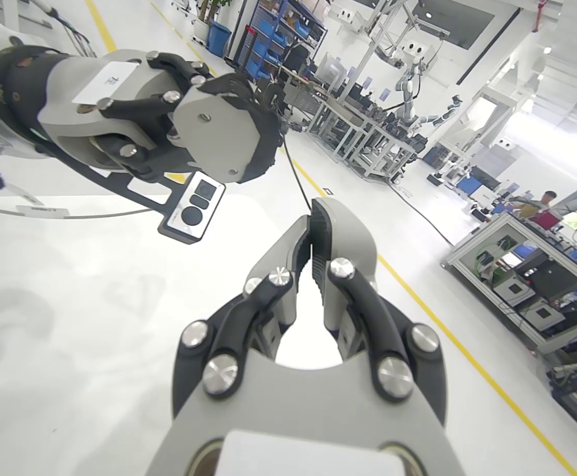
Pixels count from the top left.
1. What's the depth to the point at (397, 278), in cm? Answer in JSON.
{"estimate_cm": 209.8}
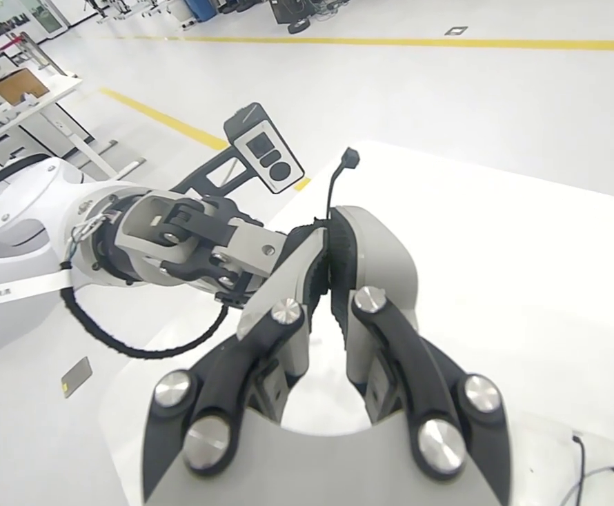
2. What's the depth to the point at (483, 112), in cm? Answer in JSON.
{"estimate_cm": 147.4}
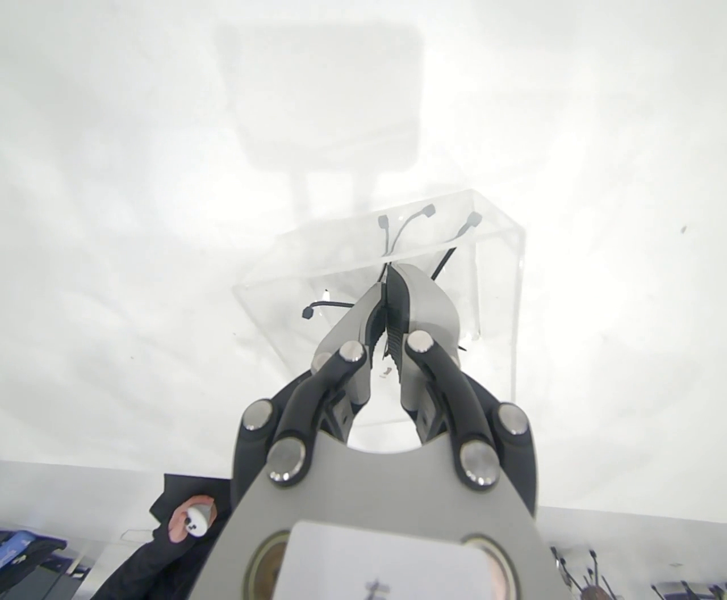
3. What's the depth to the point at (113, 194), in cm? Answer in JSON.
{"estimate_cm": 10.8}
